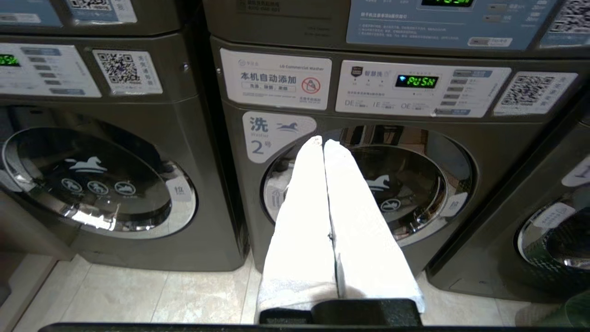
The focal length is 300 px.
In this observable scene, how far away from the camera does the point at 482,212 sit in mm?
867

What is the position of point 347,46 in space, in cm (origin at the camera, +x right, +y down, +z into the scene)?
(8.2, -19.0, 47.4)

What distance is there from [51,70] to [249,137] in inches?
14.58

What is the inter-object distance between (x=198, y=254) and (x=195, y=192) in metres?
0.384

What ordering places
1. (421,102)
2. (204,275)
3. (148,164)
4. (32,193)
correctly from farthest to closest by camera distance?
(204,275) → (32,193) → (148,164) → (421,102)

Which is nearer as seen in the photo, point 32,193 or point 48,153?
point 48,153

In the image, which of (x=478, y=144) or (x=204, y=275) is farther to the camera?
(x=204, y=275)

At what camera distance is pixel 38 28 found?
1.584 ft

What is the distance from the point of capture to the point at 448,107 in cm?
55.1

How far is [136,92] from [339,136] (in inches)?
15.85

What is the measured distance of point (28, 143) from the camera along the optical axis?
72.3 centimetres

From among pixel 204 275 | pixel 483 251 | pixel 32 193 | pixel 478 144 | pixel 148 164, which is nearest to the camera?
pixel 478 144

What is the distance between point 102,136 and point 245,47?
41.7 centimetres

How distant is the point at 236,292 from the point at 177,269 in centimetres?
25.5

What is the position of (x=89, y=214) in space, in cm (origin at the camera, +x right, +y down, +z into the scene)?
(-63.1, 14.2, 92.8)

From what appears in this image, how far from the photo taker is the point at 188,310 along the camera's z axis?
1144mm

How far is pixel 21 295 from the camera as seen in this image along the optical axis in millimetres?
1150

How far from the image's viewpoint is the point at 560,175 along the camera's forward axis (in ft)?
2.179

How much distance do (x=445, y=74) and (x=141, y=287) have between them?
50.24 inches

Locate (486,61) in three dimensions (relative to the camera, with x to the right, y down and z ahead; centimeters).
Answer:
(30.7, -17.1, 48.2)

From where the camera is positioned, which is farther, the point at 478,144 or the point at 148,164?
the point at 148,164

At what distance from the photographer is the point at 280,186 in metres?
0.757

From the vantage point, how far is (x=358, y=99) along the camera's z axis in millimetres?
548
